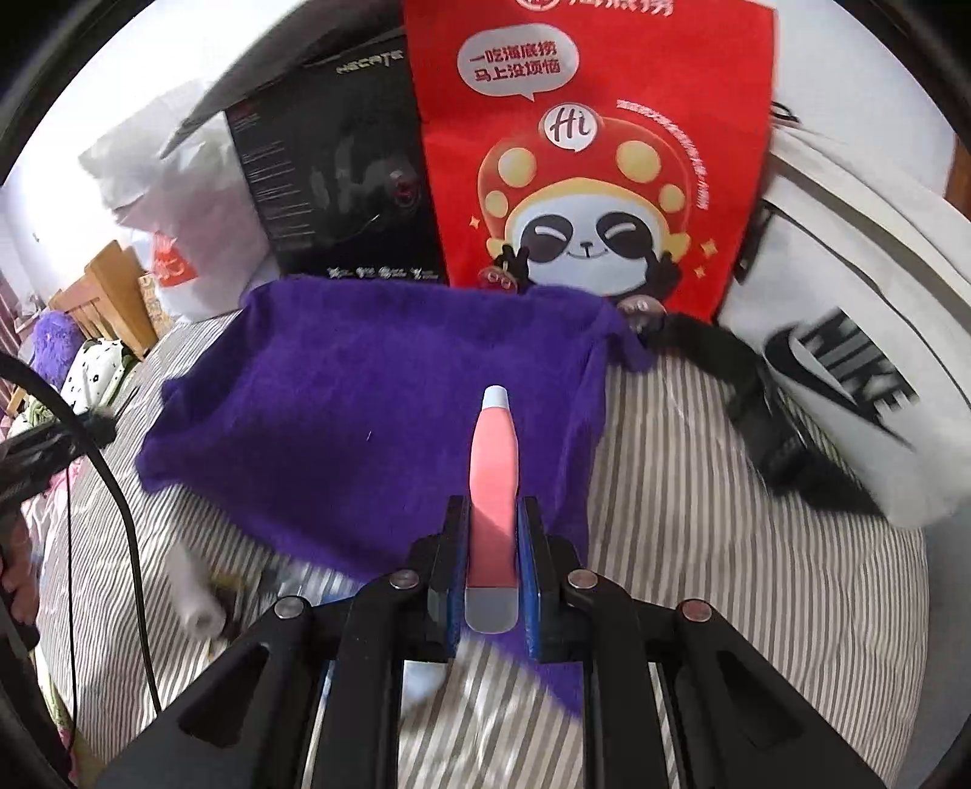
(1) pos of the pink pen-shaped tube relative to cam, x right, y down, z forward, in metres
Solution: [-0.001, 0.052, 0.104]
